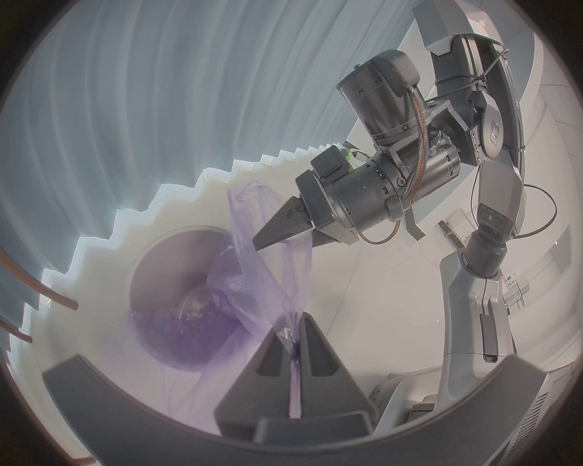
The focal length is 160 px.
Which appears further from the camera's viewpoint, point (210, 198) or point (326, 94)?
point (326, 94)

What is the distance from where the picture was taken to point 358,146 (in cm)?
176.5

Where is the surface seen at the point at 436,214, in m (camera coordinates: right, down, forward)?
(1.070, -0.138, 0.900)

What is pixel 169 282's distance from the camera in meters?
0.26

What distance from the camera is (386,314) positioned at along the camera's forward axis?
55.6 centimetres

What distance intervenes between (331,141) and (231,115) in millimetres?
1305

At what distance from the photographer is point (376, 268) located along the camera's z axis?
69.9 cm

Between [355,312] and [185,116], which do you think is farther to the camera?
[355,312]

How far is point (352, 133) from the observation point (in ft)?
5.58

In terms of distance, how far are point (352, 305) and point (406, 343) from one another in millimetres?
348

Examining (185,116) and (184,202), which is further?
(184,202)

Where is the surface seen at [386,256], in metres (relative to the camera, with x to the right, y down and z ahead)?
(0.528, 0.125, 0.786)

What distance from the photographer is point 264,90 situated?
511 mm

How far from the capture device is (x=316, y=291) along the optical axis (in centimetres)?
51.9

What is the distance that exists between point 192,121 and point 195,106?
0.163 feet

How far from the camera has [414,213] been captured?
1138 millimetres

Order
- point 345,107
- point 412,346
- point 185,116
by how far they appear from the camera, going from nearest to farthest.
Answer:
point 185,116 < point 412,346 < point 345,107

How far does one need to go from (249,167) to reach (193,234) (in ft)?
2.27

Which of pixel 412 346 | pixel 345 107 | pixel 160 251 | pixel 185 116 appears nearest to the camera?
pixel 160 251

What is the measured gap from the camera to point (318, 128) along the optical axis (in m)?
1.11

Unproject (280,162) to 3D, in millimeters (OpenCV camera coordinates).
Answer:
(-72, -469, 982)

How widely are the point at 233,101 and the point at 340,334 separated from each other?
0.91 metres

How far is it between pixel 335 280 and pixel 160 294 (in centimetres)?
54.4
